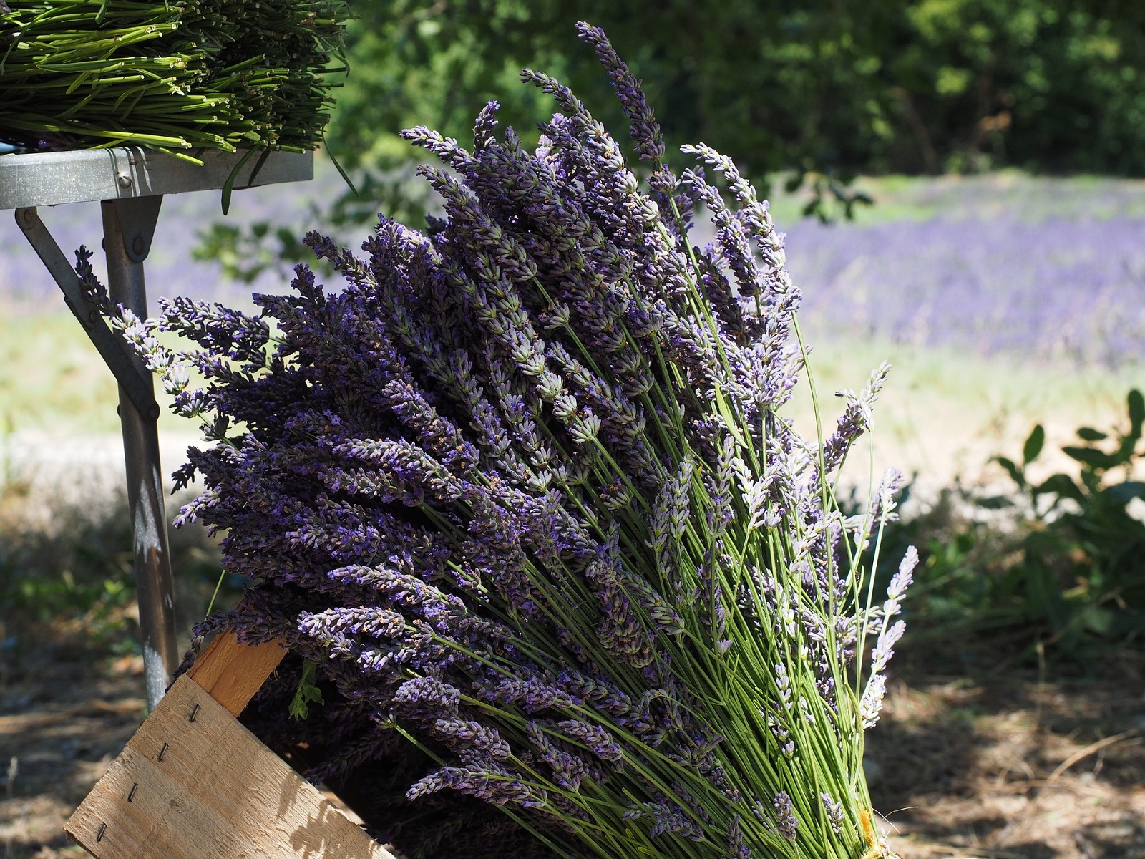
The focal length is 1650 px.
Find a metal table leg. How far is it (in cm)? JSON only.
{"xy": [143, 450], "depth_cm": 139.5}
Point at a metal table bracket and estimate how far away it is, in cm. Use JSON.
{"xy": [89, 314], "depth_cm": 132.0}
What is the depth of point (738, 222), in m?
1.28
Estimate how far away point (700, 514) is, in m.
1.21
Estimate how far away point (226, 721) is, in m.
1.25
